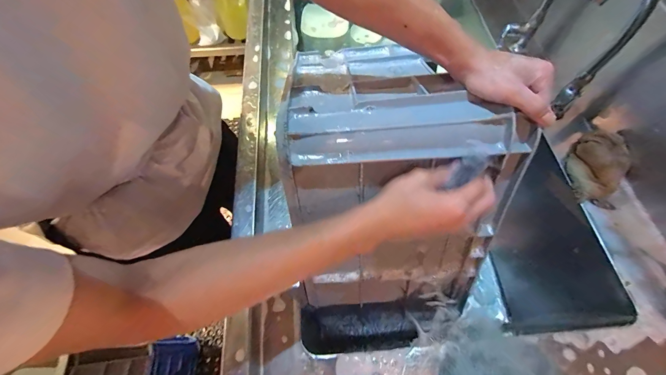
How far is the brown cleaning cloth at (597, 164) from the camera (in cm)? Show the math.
Edges: (599, 129), (599, 207)
True span ≈ 14.3 cm
Apparent span = 207 - 129 = 78 px
Focal length ≈ 290 px
Depth = focal length × true span / apparent span = 290 × 14.3 / 78 = 53.2 cm
